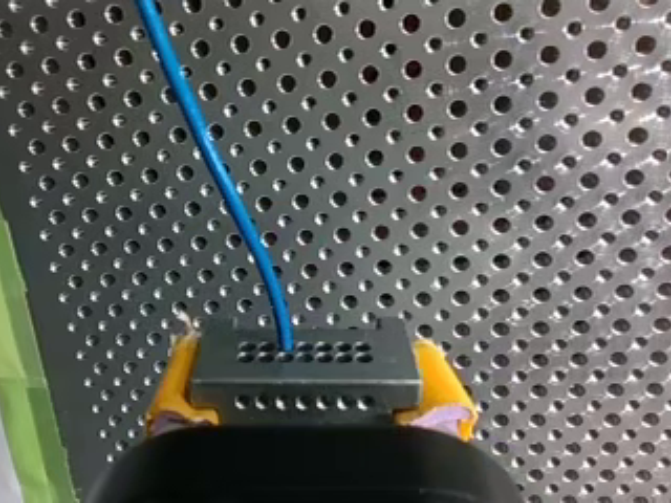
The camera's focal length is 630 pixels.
> What is the Euclidean distance between the spot at pixel (91, 252) and the spot at pixel (655, 409), in centimetres?
Looks like 32.8 centimeters.
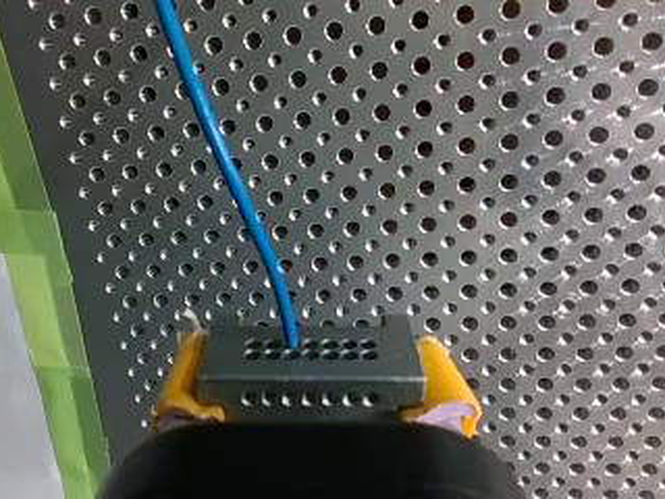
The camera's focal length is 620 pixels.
> What is the Euclidean distance between the spot at pixel (447, 57) and the spot at pixel (167, 136), in centimetres?
Looks like 14.8 centimeters.
